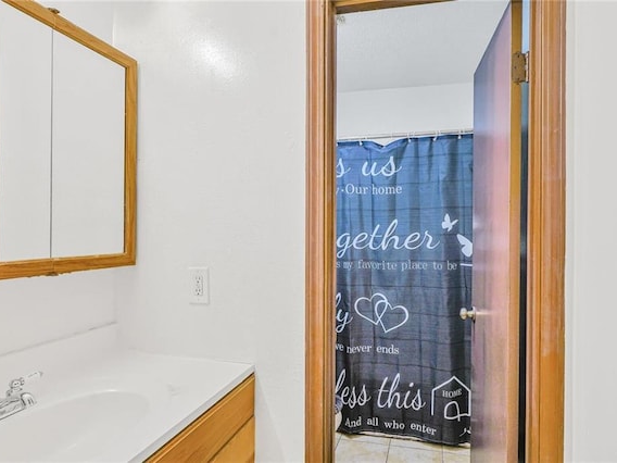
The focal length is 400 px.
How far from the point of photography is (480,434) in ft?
5.50

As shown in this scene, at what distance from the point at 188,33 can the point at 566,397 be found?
1.63 m

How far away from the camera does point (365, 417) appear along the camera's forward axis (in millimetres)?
2633

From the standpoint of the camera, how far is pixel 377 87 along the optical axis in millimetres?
2833

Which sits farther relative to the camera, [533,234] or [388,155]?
[388,155]

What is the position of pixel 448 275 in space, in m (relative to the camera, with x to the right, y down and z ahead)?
(0.90, 0.28, 2.54)

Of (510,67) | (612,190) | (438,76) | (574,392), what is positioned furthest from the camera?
(438,76)

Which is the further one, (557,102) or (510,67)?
(510,67)

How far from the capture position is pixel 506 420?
1.30 meters

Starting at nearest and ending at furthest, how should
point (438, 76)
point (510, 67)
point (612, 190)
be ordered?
1. point (612, 190)
2. point (510, 67)
3. point (438, 76)

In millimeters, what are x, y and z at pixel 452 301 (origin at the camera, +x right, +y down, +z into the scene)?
(918, 447, 2521)

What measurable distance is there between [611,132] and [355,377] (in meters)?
2.31

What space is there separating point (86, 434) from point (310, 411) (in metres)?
0.62

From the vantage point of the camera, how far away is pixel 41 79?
1127 mm

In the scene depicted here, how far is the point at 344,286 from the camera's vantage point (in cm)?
272

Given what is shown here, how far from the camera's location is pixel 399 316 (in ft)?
8.57

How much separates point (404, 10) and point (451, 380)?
2139mm

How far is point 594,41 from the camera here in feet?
2.62

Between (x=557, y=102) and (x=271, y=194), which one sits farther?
(x=271, y=194)

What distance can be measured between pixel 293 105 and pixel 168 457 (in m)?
1.02

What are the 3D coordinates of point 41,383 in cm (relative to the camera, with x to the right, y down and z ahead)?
(-77, 44, 117)

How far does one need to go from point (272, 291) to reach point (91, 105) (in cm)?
82

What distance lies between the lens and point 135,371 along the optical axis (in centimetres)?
128
